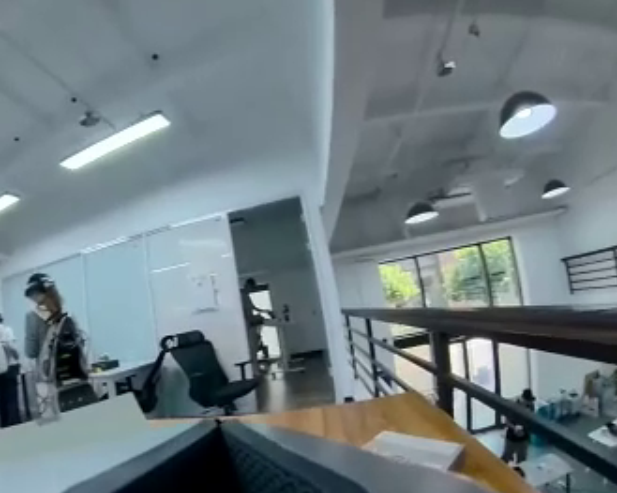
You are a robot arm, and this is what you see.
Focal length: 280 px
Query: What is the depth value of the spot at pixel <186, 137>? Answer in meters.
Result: ~3.27 m
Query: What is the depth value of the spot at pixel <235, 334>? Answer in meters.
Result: ~2.88 m
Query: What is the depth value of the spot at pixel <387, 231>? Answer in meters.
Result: ~5.88 m
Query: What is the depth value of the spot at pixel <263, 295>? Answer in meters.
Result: ~5.73 m
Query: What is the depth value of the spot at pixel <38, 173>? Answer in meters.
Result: ~2.74 m
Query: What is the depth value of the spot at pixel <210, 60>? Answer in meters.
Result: ~2.47 m
